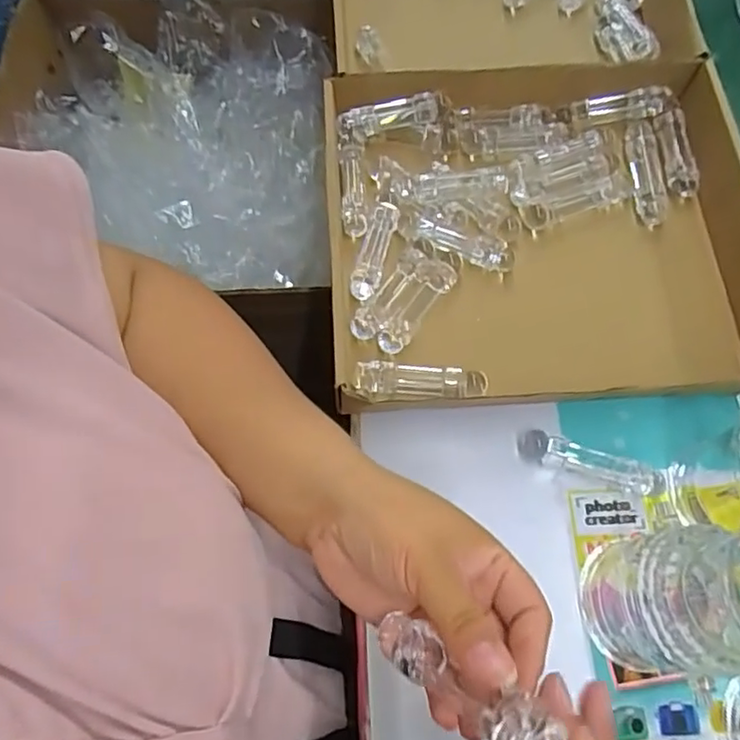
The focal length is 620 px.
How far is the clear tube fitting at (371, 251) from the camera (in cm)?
48.0
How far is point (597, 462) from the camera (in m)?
0.417
